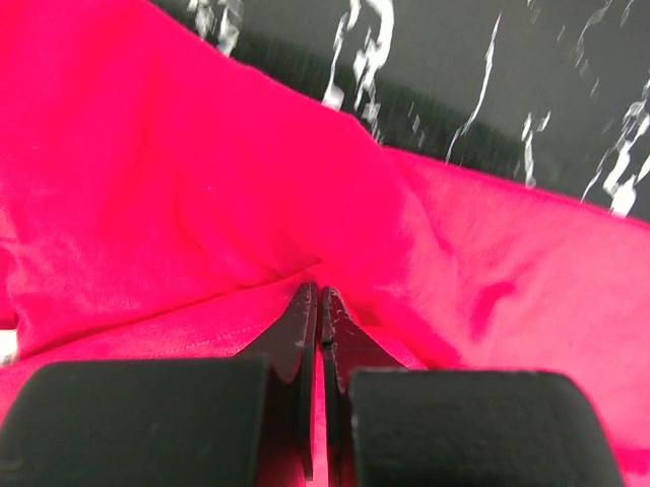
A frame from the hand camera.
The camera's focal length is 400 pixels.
### From this vantage point, how far off is pixel x=283, y=171? (Unit: millimeters)
It's about 136 mm away.

### Camera-to-pixel x=22, y=215 range? (Unit: millimeters)
Maybe 125 mm.

### Please give distance of pixel x=283, y=171 from pixel x=89, y=163. (Unit: millimeters)
Roughly 62 mm.

### What depth does the camera see pixel x=89, y=163 at? (Unit: millimeters)
127 mm from the camera.

### Measure how far pixel x=22, y=215 and pixel x=336, y=245 are from each other. (Unit: millimeters)
roughly 103 mm

